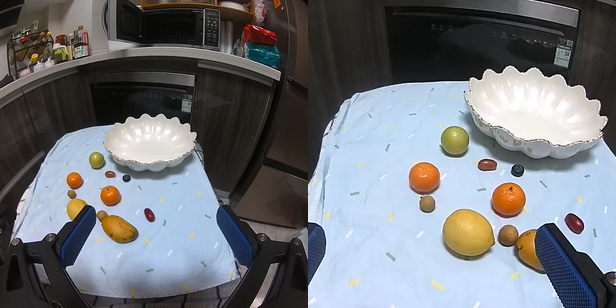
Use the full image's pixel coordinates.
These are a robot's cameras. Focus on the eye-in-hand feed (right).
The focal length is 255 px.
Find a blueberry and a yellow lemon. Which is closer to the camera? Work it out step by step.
Blueberry: pixel (517, 169), depth ≈ 39.6 cm
Yellow lemon: pixel (467, 232), depth ≈ 27.4 cm
Comparison: 27.4 < 39.6
Closer: yellow lemon
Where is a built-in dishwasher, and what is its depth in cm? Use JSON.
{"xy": [481, 45], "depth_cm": 69.6}
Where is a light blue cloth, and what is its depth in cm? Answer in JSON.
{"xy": [412, 305], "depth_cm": 24.9}
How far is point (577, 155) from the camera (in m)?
0.424
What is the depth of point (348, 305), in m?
0.247
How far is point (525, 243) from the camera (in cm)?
27.5
